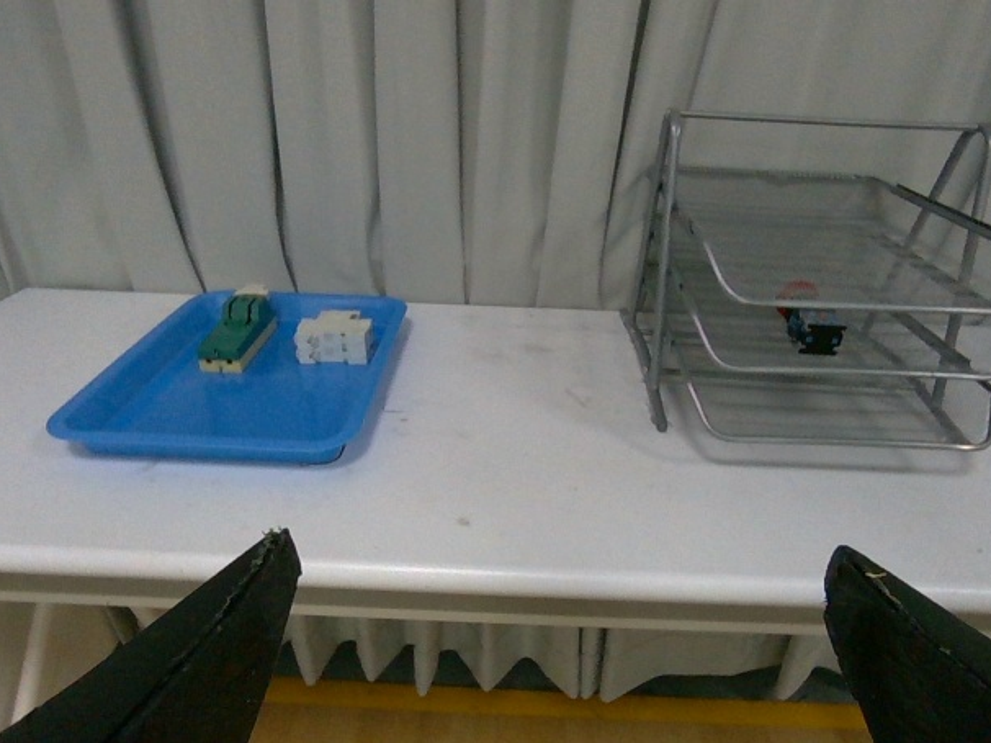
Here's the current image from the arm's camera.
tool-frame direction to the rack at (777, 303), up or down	down
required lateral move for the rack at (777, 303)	right
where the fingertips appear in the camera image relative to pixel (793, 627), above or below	above
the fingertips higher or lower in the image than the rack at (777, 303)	lower
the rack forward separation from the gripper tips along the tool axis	365 mm
